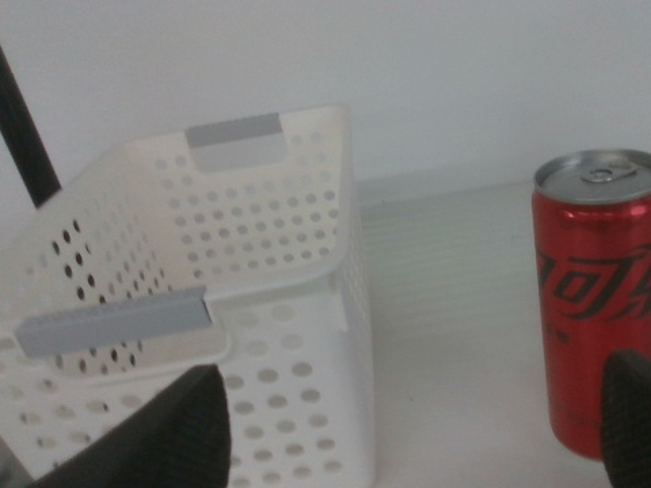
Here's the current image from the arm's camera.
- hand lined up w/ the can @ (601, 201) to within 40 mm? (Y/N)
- N.
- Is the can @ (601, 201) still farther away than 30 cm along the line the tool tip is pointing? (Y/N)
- N.
